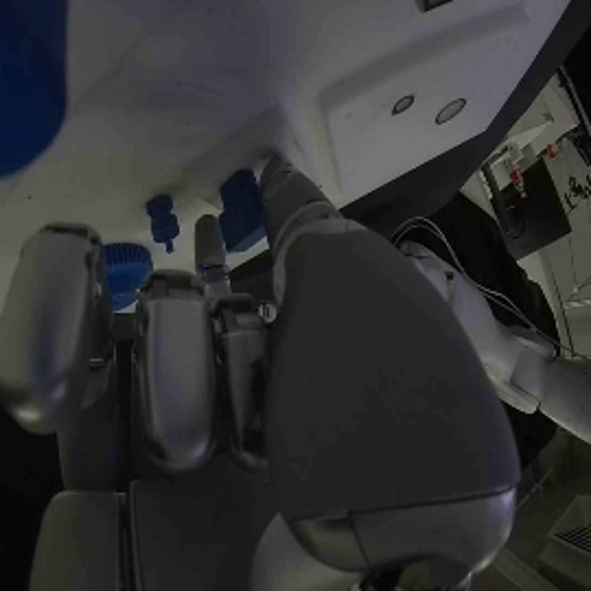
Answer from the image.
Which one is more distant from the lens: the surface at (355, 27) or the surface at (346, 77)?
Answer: I'd go with the surface at (346, 77).
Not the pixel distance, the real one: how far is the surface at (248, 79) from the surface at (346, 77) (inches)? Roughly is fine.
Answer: My estimate is 2 inches.
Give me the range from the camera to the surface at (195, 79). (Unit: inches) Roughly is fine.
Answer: I'd estimate 3 inches.
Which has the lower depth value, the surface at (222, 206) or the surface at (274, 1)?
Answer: The surface at (274, 1) is in front.
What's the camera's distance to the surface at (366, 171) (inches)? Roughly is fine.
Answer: 8 inches, roughly.
